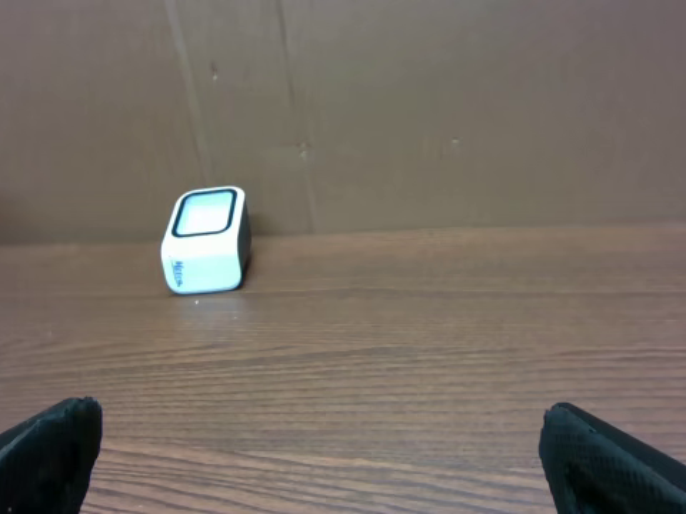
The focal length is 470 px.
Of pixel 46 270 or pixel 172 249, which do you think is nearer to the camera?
pixel 172 249

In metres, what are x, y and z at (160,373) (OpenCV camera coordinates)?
(-0.164, 0.104, 0.408)

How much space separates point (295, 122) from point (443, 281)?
0.278 metres

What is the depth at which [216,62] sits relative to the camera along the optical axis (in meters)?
0.574

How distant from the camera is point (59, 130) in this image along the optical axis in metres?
0.656

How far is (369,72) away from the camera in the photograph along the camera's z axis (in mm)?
551

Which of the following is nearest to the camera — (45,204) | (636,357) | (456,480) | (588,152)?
(456,480)

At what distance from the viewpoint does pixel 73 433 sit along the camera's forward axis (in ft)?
0.277

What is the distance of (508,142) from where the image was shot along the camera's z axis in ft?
1.842

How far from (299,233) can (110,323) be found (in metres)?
0.277

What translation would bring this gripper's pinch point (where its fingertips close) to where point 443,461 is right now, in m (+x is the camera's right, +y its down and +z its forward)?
(0.069, 0.097, 0.205)

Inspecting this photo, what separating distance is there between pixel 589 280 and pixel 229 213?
39.5 cm

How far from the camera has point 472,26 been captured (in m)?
0.512

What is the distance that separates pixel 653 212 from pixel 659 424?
13.76 inches

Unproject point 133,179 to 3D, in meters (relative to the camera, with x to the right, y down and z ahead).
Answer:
(-0.310, -0.115, 0.669)

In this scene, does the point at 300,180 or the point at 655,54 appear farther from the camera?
the point at 300,180

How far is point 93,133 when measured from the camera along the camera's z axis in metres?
0.648

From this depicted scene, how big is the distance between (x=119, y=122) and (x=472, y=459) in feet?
1.996

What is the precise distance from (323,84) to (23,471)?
1.815 ft

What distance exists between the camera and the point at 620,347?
1.247ft

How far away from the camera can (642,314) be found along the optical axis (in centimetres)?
41.5

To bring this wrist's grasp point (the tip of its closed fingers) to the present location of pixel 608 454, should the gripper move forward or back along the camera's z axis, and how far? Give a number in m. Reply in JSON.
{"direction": "back", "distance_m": 0.019}

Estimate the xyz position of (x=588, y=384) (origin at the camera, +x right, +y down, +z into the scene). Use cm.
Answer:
(18.0, 9.4, 34.8)

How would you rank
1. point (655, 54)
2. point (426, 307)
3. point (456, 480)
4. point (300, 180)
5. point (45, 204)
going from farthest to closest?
point (45, 204) → point (300, 180) → point (655, 54) → point (426, 307) → point (456, 480)

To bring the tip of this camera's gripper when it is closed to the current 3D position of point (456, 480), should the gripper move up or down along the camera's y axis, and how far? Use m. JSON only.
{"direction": "down", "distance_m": 0.103}

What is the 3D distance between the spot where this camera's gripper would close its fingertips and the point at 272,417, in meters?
0.271

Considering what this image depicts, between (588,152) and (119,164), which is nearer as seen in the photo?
(588,152)
